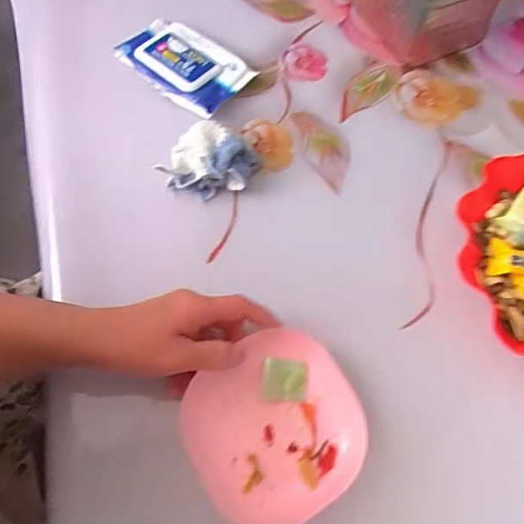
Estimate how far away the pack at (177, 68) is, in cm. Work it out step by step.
Opposite edges: (141, 30), (230, 98)
Actual size ≈ 13.1 cm
Size in the image = √((230 - 141)² + (98 - 30)²) = 112 px
Focal length ≈ 490 px
Depth = focal length × actual size / size in the image = 490 × 13.1 / 112 = 57.3 cm
